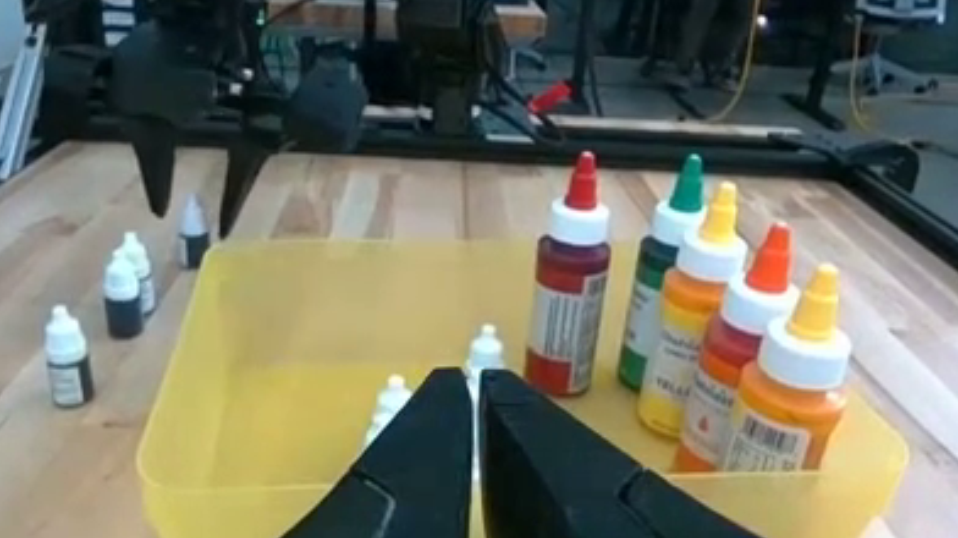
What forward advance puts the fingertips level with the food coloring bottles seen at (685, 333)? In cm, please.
22.1 cm in the pointing direction.
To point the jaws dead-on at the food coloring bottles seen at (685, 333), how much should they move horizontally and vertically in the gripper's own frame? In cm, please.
Move 10.9 cm to the right and 8.9 cm down.
